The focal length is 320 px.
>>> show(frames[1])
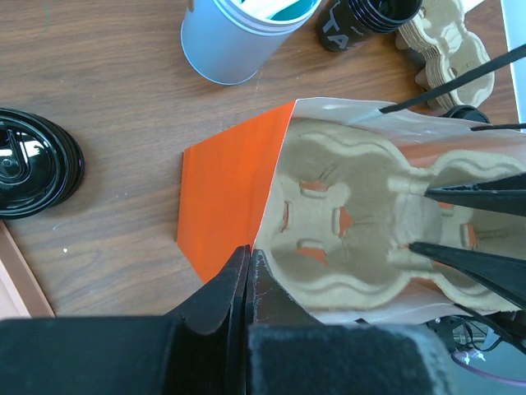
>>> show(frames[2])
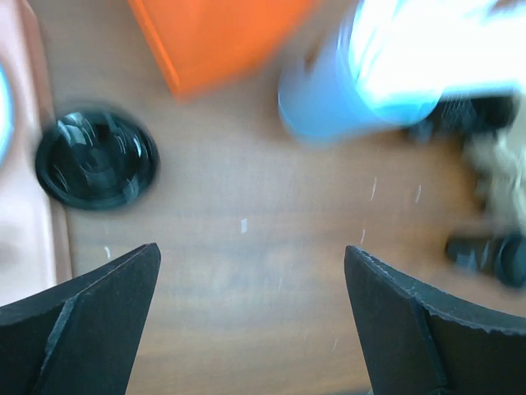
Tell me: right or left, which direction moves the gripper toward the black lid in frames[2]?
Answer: Left.
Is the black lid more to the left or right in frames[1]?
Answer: Left.
